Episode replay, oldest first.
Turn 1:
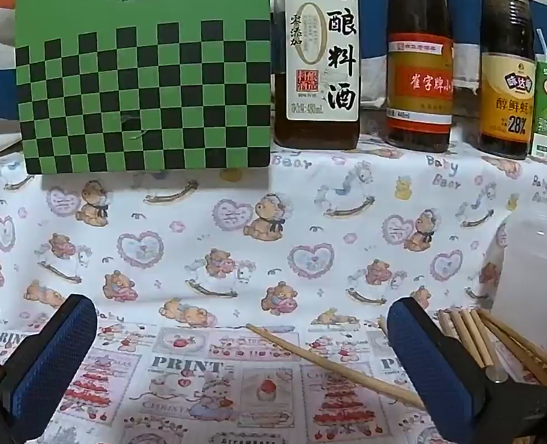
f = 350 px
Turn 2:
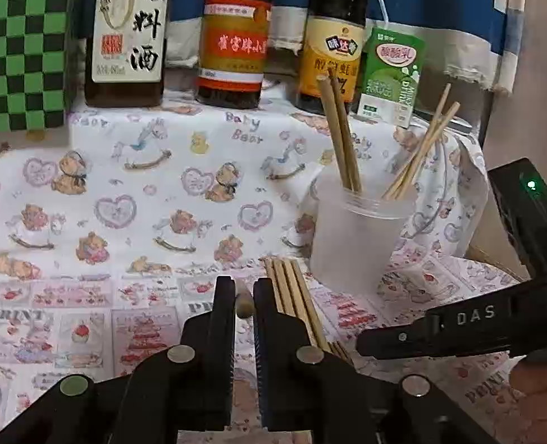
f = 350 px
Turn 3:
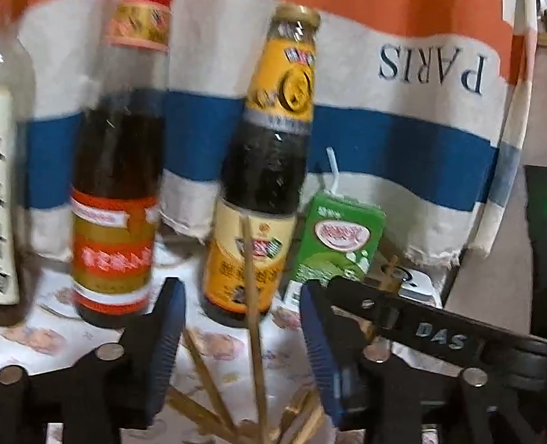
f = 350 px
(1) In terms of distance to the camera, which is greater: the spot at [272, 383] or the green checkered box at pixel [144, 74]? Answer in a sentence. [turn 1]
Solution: Checking the spot at [272, 383] against the green checkered box at pixel [144, 74], the farther from the camera turns out to be the spot at [272, 383].
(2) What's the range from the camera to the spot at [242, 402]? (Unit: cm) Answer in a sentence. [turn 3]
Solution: The depth of the spot at [242, 402] is 27.8cm.
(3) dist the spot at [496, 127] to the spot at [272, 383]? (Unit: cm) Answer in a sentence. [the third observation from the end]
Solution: The spot at [496, 127] and the spot at [272, 383] are 30.2cm apart.
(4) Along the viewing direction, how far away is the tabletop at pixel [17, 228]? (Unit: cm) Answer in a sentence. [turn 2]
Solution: Relative to the camera, the tabletop at pixel [17, 228] sits at a depth of 23.0cm.
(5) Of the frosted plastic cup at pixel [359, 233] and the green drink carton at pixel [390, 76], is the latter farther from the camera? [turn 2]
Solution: yep
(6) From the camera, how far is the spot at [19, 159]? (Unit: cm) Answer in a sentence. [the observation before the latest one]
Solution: The distance from the camera to the spot at [19, 159] is 20.6cm.
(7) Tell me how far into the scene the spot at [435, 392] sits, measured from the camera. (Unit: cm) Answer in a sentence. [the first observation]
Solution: Seen from the camera, the spot at [435, 392] lies at a depth of 7.4cm.
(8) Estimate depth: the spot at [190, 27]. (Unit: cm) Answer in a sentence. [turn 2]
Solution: Measured from the camera, the spot at [190, 27] is 27.7cm away.
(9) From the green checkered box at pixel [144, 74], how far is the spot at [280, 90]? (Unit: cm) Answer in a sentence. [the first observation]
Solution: The straight-line distance between the green checkered box at pixel [144, 74] and the spot at [280, 90] is 11.0cm.
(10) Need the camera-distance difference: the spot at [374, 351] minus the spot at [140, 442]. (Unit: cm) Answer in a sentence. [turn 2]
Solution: The distance from the camera to the spot at [374, 351] minus the distance to the spot at [140, 442] comes out to 16.6cm.
